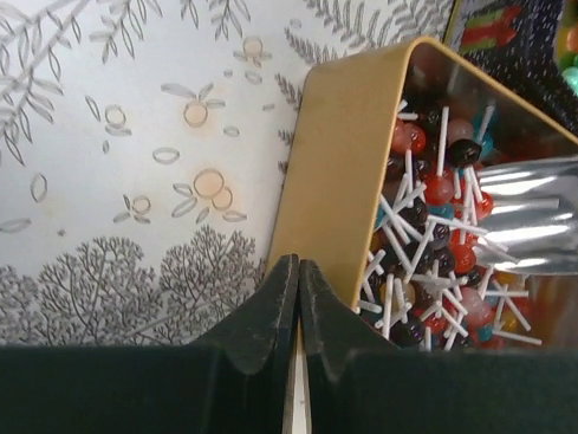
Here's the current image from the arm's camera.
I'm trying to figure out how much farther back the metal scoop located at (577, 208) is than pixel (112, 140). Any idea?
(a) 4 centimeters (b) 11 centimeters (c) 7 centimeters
c
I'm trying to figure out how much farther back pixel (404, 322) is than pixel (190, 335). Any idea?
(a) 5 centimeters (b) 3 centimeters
b
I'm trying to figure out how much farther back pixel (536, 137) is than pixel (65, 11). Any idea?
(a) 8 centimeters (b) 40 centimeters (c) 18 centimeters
a
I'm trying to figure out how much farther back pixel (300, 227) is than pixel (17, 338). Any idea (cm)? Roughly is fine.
3 centimeters
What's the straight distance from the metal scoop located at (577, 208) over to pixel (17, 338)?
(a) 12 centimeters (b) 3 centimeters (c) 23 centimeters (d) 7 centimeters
c
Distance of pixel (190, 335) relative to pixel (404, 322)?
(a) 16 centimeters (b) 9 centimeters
b
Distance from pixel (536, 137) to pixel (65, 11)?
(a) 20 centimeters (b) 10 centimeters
a
